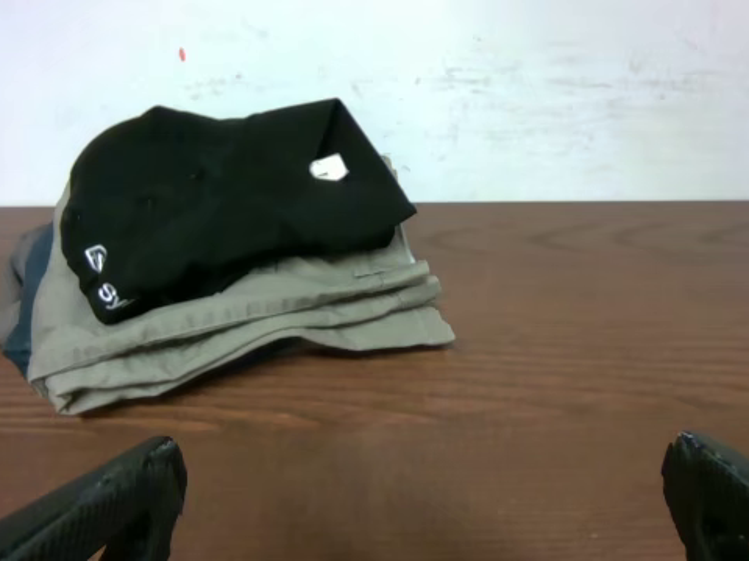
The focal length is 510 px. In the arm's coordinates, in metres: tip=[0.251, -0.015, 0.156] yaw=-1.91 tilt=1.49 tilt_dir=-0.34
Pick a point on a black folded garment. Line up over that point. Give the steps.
Black folded garment: pixel (219, 203)
Going straight down, the gripper lands: below the picture
Error right in the picture ≈ -0.135 m
Error up in the picture ≈ 0.247 m
Picture right, in the arm's axes = (cos(yaw), sin(yaw)) = (cos(-1.91), sin(-1.91)) = (-0.333, -0.943)
Picture up, in the arm's axes = (-sin(yaw), cos(yaw)) = (0.943, -0.333)
Move = error right × picture right + error up × picture up = -0.135 × (-0.333, -0.943) + 0.247 × (0.943, -0.333) = (0.278, 0.045) m
Goal = tip + move = (0.251, -0.015) + (0.278, 0.045) = (0.529, 0.030) m
Length of the move = √(0.278² + 0.045²) = 0.282 m
Lined up already (within 0.02 m)? 0.282 ≥ 0.02, so no
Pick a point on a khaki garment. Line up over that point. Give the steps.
Khaki garment: pixel (267, 312)
Going straight down, the gripper lands: below the picture
Error right in the picture ≈ -0.097 m
Error up in the picture ≈ 0.204 m
Picture right, in the arm's axes = (cos(yaw), sin(yaw)) = (cos(-1.91), sin(-1.91)) = (-0.333, -0.943)
Picture up, in the arm's axes = (-sin(yaw), cos(yaw)) = (0.943, -0.333)
Move = error right × picture right + error up × picture up = -0.097 × (-0.333, -0.943) + 0.204 × (0.943, -0.333) = (0.225, 0.024) m
Goal = tip + move = (0.251, -0.015) + (0.225, 0.024) = (0.476, 0.009) m
Length of the move = √(0.225² + 0.024²) = 0.226 m
Lined up already (within 0.02 m)? 0.226 ≥ 0.02, so no
